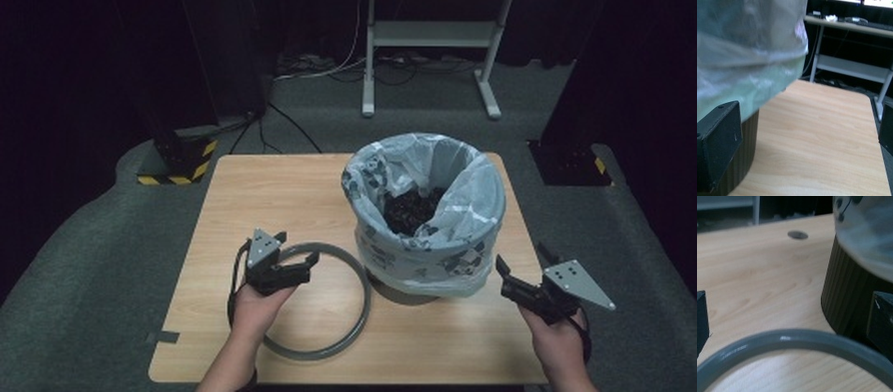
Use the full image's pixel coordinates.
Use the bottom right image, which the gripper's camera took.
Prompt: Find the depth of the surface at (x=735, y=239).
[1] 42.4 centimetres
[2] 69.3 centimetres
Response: 1

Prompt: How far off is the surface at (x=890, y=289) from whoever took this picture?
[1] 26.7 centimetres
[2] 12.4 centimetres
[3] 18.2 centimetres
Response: 3

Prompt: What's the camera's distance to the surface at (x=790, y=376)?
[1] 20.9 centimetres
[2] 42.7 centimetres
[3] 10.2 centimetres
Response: 1

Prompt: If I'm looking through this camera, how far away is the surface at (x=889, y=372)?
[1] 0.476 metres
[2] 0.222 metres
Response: 2

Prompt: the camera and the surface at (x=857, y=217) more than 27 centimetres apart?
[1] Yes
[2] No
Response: 2

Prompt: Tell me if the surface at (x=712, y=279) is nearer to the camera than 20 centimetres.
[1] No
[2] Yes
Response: 1

